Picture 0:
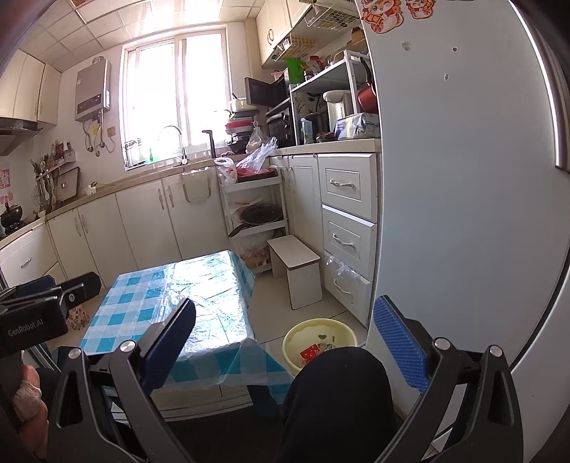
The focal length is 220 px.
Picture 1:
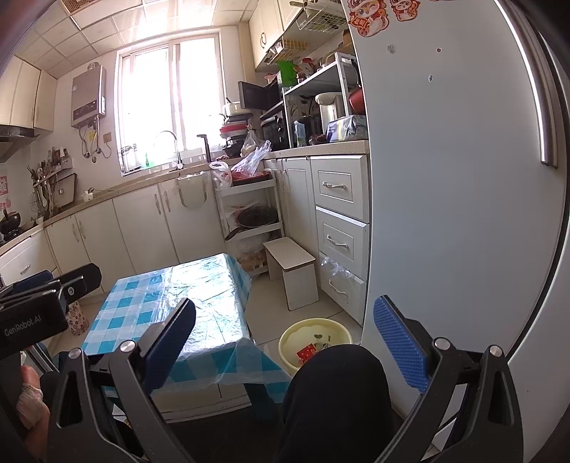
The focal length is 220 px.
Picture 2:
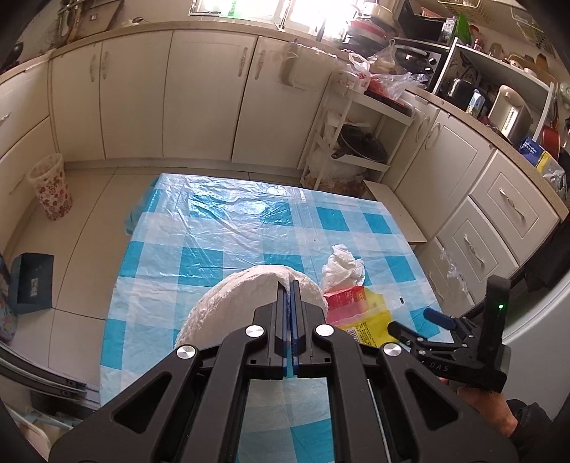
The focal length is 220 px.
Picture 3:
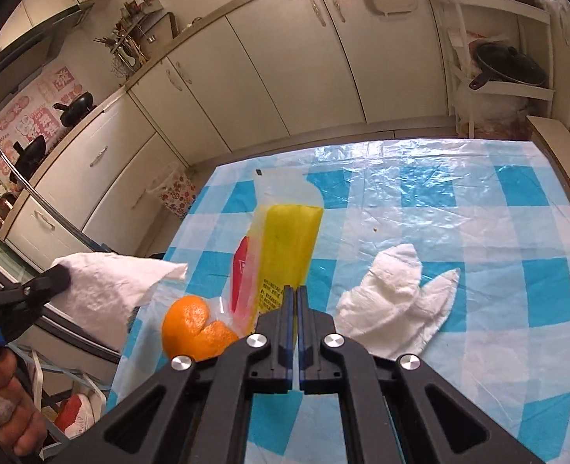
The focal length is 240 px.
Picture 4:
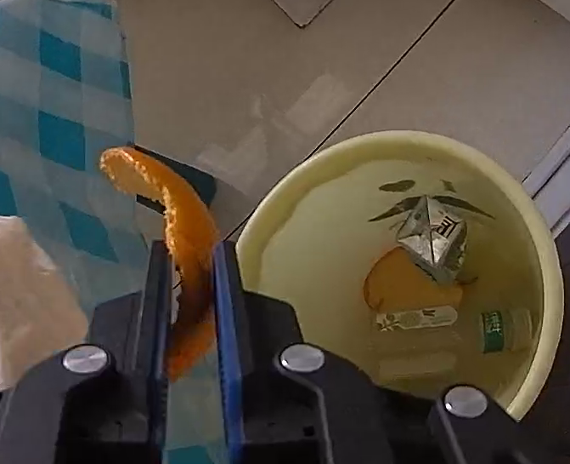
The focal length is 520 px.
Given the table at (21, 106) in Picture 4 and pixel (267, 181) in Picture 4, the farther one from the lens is pixel (267, 181) in Picture 4.
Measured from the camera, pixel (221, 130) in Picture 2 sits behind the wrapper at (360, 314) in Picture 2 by 0.7 m.
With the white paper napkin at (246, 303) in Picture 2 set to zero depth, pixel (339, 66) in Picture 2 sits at 0.6 m.
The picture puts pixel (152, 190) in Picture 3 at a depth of 1.0 m.
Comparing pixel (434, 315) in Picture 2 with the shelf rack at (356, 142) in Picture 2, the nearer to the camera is pixel (434, 315) in Picture 2.
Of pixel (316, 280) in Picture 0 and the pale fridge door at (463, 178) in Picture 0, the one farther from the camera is pixel (316, 280) in Picture 0.
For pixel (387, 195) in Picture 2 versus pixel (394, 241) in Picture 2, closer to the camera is pixel (394, 241) in Picture 2.
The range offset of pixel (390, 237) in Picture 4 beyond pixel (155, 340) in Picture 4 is 0.4 m.
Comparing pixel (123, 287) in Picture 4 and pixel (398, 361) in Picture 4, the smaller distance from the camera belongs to pixel (123, 287) in Picture 4.
